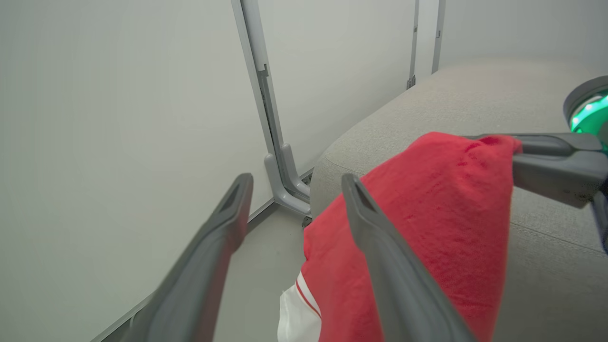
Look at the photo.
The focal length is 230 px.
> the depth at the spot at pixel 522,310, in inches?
Approx. 11.3 inches
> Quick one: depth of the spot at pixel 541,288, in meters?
Approx. 0.265 meters
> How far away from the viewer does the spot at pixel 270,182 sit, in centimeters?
Approx. 79.5 centimeters
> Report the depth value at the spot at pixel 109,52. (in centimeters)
Approx. 40.2 centimeters
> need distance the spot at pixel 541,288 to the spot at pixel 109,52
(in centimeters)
Approx. 74.2 centimeters
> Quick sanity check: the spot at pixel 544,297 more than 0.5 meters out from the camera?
No
